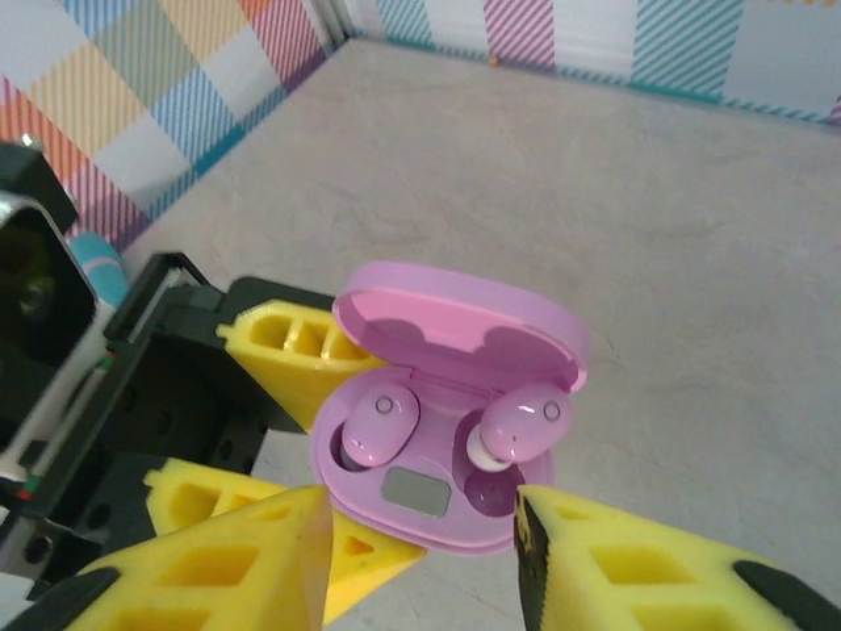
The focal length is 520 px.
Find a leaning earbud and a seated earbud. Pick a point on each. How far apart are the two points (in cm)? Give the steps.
Leaning earbud: pixel (523, 423), depth ≈ 11.2 cm
Seated earbud: pixel (381, 423), depth ≈ 12.0 cm
Offset in the image plane ≈ 3.1 cm
Depth offset = 12.0 − 11.2 = 0.8 cm
Distance = √(offset in the image plane² + depth offset²) = √(3.1² + 0.8²) = 3.2 cm
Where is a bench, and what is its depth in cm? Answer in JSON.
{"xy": [683, 237], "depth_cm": 40.4}
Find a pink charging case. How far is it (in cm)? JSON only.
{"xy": [454, 335], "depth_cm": 12.5}
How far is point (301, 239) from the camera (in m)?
0.523
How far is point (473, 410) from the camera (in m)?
0.127
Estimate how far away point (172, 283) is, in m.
0.164
